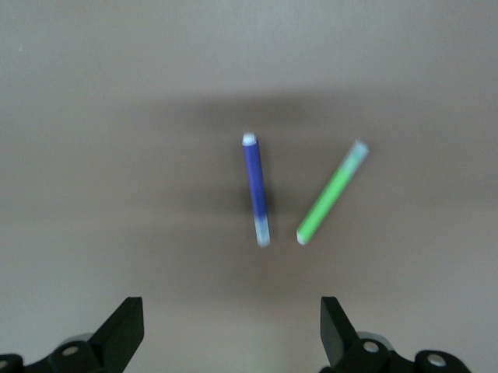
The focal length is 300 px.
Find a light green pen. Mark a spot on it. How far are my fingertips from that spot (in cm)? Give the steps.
Where the fingertips would meet: pixel (232, 303), depth ≈ 16.4 cm
Light green pen: pixel (359, 151), depth ≈ 31.4 cm
Ahead = object depth - fingertip depth = 31.4 - 16.4 = 15.0 cm
Right of the fingertips ≈ 12.2 cm
Down from the fingertips ≈ -10.3 cm
Distance = √(ahead² + right² + down²) = √(15.0² + 12.2² + (-10.3)²) = 21.9 cm
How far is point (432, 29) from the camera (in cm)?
26.1
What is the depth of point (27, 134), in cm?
32.9
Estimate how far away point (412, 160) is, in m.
0.31
